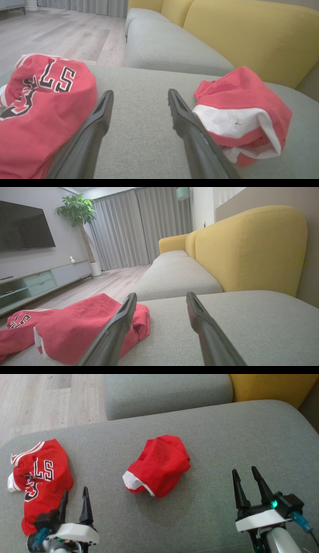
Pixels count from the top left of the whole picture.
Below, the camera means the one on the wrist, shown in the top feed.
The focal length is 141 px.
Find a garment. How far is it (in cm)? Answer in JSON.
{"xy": [240, 115], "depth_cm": 16.0}
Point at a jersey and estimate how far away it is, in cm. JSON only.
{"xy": [36, 107], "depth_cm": 17.3}
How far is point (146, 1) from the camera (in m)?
2.631
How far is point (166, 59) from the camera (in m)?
0.673
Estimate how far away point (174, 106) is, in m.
0.087
